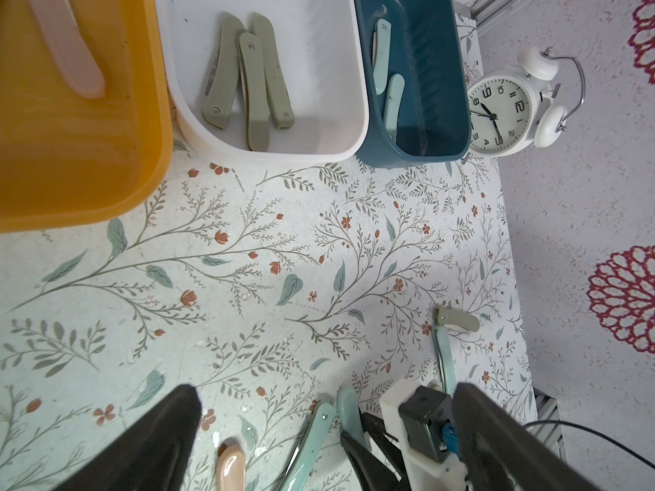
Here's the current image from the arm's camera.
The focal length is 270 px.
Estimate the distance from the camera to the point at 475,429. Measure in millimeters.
82 millimeters
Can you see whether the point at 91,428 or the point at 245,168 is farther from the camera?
The point at 245,168
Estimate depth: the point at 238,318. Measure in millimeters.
247 millimeters
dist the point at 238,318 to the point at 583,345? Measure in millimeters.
649 millimeters
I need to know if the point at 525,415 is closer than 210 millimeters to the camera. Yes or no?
No
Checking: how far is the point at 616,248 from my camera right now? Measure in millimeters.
460 millimeters
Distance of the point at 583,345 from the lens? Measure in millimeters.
524 millimeters
